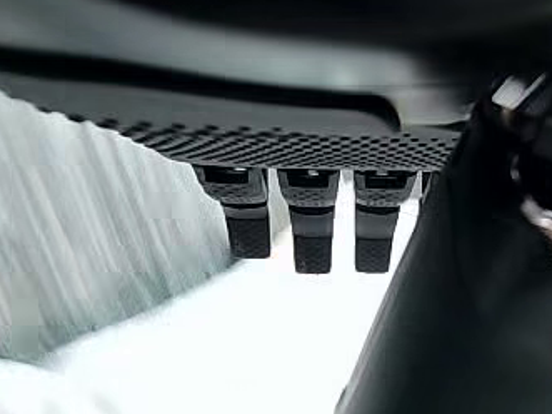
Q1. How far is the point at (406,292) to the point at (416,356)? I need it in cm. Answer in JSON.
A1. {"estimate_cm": 0.9}

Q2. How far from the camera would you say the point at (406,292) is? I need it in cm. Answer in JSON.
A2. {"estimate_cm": 7.0}

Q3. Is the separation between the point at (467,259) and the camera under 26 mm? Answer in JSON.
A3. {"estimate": false}

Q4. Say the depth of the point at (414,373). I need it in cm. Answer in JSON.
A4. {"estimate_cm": 6.6}

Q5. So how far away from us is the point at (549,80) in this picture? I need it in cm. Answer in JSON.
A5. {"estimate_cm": 5.8}

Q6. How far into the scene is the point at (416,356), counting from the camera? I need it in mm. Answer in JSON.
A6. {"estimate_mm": 66}

